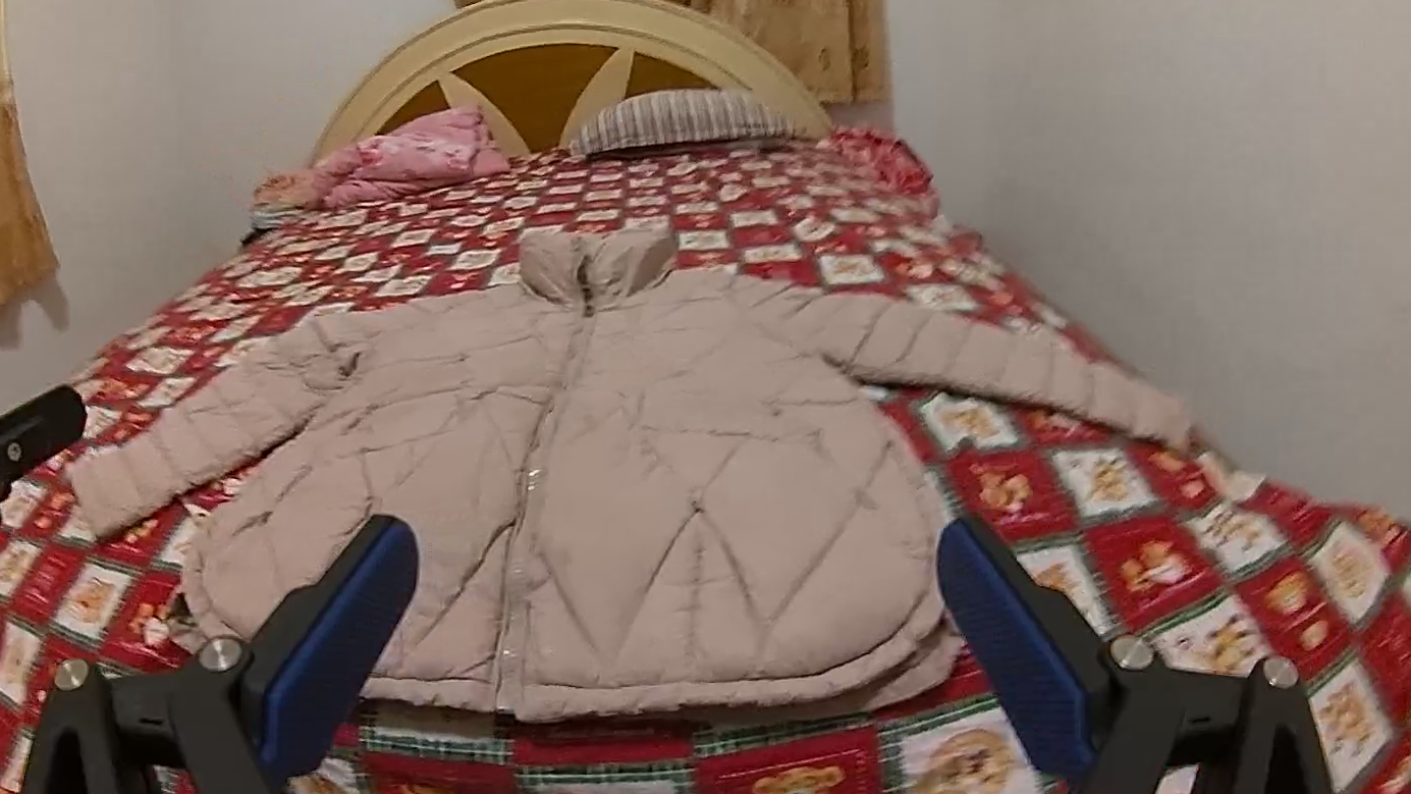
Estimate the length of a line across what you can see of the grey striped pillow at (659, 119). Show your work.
Real size ≈ 50.4 cm
Edge pixels: (584, 126), (775, 110)
Size in the image = √((775 − 584)² + (126 − 110)²) = 192 px
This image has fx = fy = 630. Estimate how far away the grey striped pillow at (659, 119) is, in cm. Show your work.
Distance = focal length × real size / size in the image = 630 × 50.4 / 192 = 165.4 cm
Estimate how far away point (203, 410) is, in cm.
49.8
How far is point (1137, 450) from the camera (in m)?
0.387
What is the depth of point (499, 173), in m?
1.603
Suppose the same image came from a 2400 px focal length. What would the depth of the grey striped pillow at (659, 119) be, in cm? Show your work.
Distance = focal length × real size / size in the image = 2400 × 50.4 / 192 = 630.0 cm
